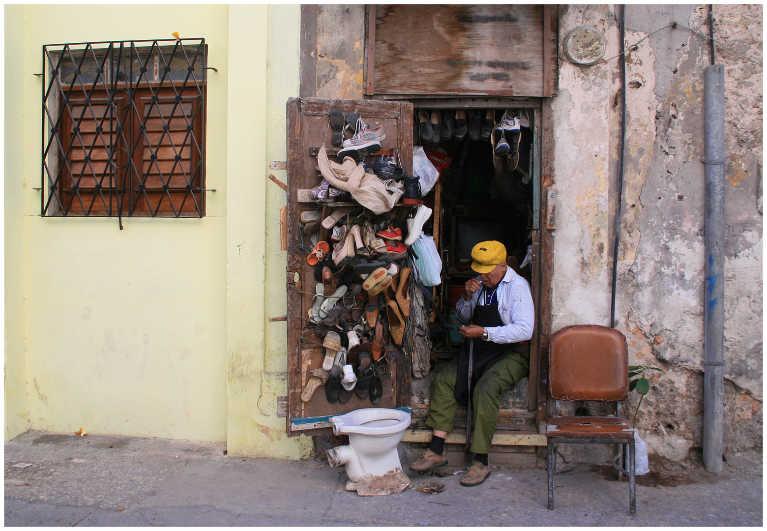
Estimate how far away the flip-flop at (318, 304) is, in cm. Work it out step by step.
Opposite edges: (320, 282), (315, 322)
Physical size ≈ 26.7 cm
Size in the image = sqrt((320 - 315)^2 + (322 - 282)^2) = 40 px
Focal length ≈ 470 px
Depth = focal length * physical size / size in the image = 470 * 26.7 / 40 = 313.7 cm
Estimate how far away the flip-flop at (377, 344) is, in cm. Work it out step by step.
Opposite edges: (382, 324), (374, 360)
Physical size ≈ 24.4 cm
Size in the image = sqrt((382 - 374)^2 + (360 - 324)^2) = 37 px
Depth = focal length * physical size / size in the image = 470 * 24.4 / 37 = 309.9 cm
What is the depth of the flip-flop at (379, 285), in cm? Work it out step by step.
Opposite edges: (369, 295), (392, 276)
Physical size ≈ 18.3 cm
Size in the image = sqrt((392 - 369)^2 + (295 - 276)^2) = 30 px
Depth = focal length * physical size / size in the image = 470 * 18.3 / 30 = 286.7 cm
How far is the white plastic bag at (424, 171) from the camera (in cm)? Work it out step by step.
Opposite edges: (414, 146), (432, 188)
Physical size ≈ 34.7 cm
Size in the image = sqrt((432 - 414)^2 + (188 - 146)^2) = 46 px
Depth = focal length * physical size / size in the image = 470 * 34.7 / 46 = 354.5 cm
